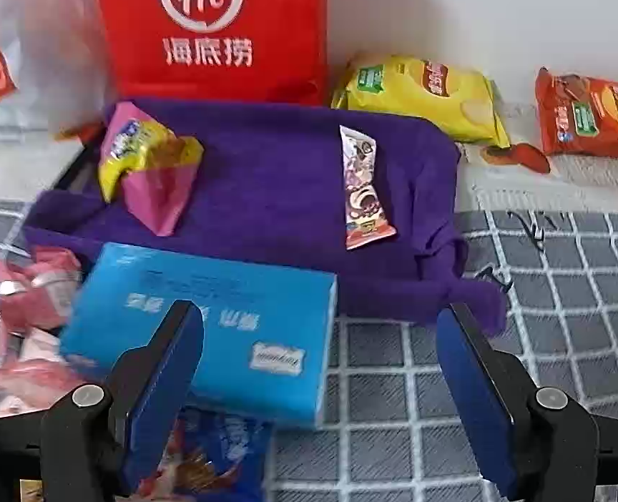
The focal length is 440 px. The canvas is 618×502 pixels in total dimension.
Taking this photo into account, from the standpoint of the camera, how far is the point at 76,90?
0.423 meters

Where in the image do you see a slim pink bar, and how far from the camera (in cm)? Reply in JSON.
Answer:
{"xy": [365, 189], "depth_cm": 35.0}

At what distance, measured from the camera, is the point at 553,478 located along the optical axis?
0.180 feet

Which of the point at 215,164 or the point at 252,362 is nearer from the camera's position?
the point at 252,362

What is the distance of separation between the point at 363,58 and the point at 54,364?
0.432 meters

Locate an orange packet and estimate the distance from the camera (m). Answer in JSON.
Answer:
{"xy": [598, 118], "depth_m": 0.417}

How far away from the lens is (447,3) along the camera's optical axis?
0.428 metres

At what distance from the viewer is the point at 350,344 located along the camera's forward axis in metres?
0.294

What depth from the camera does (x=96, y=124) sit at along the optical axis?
1.530 feet

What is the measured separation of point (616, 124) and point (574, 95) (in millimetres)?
64

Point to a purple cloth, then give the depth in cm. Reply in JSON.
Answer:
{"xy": [283, 182], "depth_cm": 39.4}

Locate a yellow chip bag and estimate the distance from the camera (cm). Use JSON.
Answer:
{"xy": [419, 96], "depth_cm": 42.5}

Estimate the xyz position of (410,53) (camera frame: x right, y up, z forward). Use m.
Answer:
(0.123, 0.234, 0.480)

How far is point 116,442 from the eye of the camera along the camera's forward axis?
6.7 cm

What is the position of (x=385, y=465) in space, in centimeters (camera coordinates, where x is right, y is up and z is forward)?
(4.4, -12.8, 23.8)

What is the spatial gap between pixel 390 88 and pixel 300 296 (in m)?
0.277

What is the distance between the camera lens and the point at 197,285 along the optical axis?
9.88 inches

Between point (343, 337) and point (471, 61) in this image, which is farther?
point (471, 61)

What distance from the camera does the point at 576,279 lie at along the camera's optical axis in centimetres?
31.7

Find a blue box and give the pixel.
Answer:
[213, 325]

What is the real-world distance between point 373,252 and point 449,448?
0.514 ft
